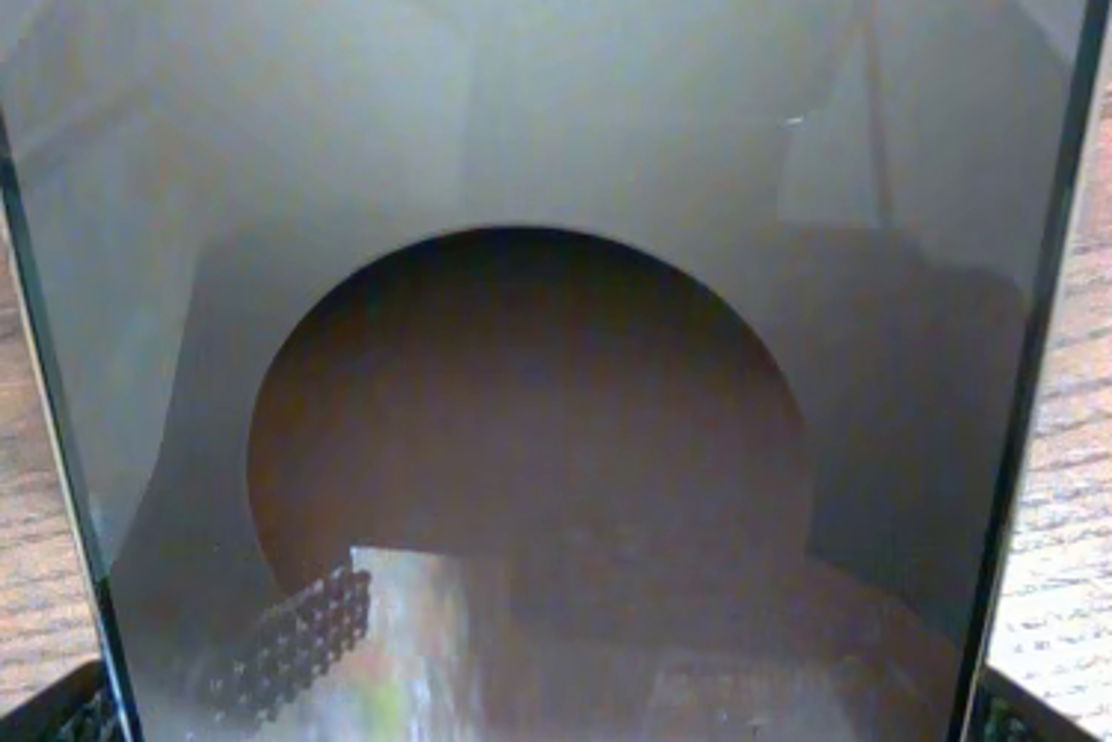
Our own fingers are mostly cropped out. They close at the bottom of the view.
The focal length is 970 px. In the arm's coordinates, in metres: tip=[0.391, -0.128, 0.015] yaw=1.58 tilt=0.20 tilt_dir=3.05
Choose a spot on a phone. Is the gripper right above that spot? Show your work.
Phone: pixel (535, 158)
Spot straight below the gripper: (536, 717)
Offset right in the image ~ 0.000 m
Offset up in the image ~ 0.055 m
Image right, in the arm's axes = (cos(yaw), sin(yaw)) = (cos(1.58), sin(1.58)) = (-0.009, 1.000)
Image up, in the arm's axes = (-sin(yaw), cos(yaw)) = (-1.000, -0.009)
Move = offset right * image right + offset up * image up = 0.000 * (-0.009, 1.000) + 0.055 * (-1.000, -0.009) = (-0.055, 0.000) m
New position = tip + move = (0.391, -0.128) + (-0.055, 0.000) = (0.336, -0.128) m
Length of the move = sqrt((-0.055)**2 + 0.000**2) = 0.055 m
Lined up (within 0.02 m)? 0.055 >= 0.02, so no
